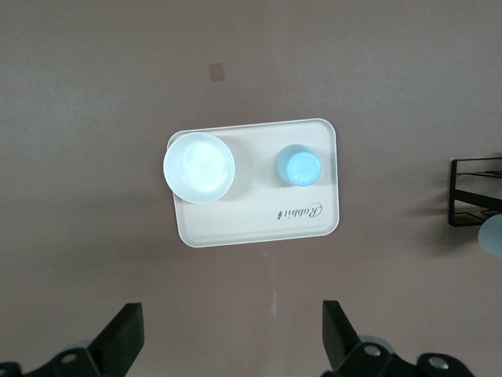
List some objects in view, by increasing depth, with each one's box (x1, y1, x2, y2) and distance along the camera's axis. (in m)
1. blue cup: [276, 144, 321, 186], 0.468 m
2. black metal rack: [448, 157, 502, 227], 0.488 m
3. white bowl: [163, 132, 235, 203], 0.547 m
4. white rectangular tray: [168, 119, 339, 247], 0.579 m

